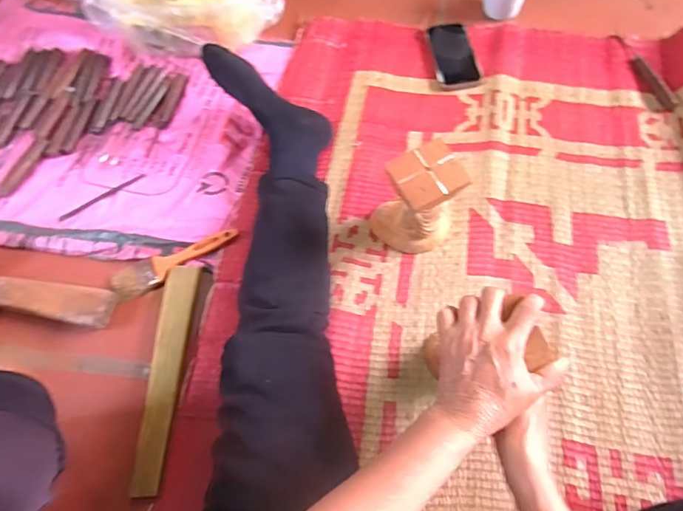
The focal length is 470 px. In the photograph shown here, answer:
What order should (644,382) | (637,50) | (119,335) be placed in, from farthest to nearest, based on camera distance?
(637,50), (119,335), (644,382)

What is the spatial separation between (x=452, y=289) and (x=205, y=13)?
23.79 inches

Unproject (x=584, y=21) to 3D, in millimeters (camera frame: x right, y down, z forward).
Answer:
(444, -430, 800)

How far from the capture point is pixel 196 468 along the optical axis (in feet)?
1.906

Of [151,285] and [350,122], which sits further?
[350,122]

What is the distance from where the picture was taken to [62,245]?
0.723 metres

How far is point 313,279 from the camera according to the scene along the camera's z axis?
590mm

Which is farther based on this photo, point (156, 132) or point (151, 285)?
point (156, 132)

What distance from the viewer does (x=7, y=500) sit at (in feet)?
1.409

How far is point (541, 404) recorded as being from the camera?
41.5cm

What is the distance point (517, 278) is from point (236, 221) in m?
0.410

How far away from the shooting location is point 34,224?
752 millimetres

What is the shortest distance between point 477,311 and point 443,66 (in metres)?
0.974

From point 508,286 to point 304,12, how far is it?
62.6 centimetres

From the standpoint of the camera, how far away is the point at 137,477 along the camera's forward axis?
57.2 cm

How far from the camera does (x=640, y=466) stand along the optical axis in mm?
508

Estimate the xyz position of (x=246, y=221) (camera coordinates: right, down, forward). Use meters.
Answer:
(-0.135, -0.051, 0.705)

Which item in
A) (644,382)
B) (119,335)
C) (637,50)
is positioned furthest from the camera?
(637,50)

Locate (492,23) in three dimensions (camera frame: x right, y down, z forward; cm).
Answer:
(27.4, -42.0, 81.0)

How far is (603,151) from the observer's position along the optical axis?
68.3 cm

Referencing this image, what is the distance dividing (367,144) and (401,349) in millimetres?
329

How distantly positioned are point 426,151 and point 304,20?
1.595ft

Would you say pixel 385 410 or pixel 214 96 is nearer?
pixel 385 410
